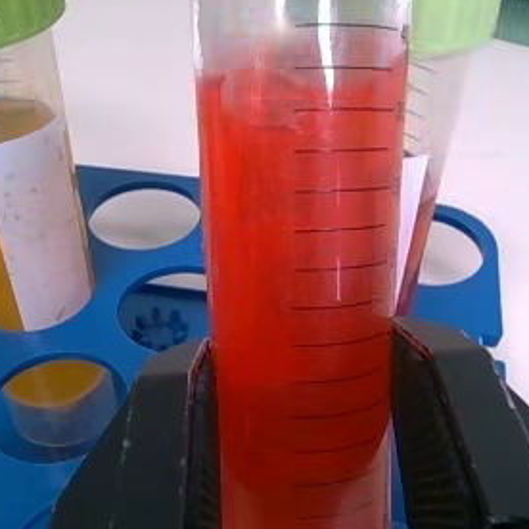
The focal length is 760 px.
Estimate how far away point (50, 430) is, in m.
0.17
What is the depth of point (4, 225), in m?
0.14
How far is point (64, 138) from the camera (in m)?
0.14
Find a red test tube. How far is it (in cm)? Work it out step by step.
Position in the image: (296, 250)
Edge pixels: (207, 270), (394, 274)
Size in the image = √((394 − 207)² + (274 − 270)²) = 187 px
Actual size ≈ 2.5 cm
Depth = focal length × actual size ÷ size in the image = 760 × 2.5 ÷ 187 = 10.2 cm
